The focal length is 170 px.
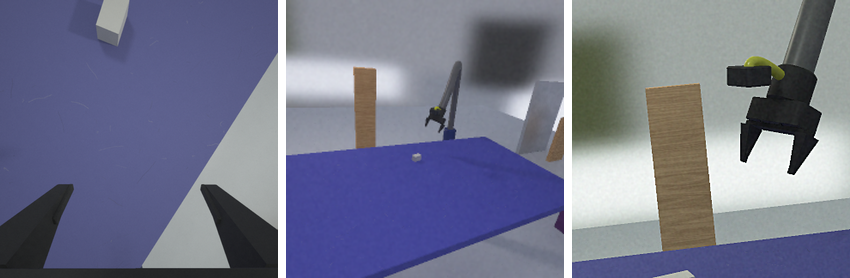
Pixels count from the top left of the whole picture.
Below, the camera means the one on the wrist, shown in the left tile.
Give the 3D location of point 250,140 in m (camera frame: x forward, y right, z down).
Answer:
(1.224, 0.782, 0.009)

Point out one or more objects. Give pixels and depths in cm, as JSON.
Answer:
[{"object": "block", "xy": [112, 20], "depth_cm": 19.0}]

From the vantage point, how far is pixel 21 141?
203 millimetres

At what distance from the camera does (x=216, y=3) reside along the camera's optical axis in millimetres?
239

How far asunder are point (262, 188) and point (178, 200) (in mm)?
1338

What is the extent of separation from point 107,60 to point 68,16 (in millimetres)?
67

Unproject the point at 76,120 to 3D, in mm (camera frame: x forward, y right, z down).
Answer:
(213, -76, -23)

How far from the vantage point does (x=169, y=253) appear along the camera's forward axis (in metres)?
1.15

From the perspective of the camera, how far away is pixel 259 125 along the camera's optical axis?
123.3 centimetres

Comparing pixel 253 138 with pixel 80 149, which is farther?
pixel 253 138

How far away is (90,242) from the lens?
21.9cm

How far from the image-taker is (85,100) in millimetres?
214

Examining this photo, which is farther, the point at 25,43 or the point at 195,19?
the point at 195,19

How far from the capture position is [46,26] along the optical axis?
0.20 meters

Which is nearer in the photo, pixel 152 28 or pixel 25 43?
pixel 25 43

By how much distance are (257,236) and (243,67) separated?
25.2 cm

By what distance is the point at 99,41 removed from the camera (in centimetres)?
21.4

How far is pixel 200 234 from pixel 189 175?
1.17 meters
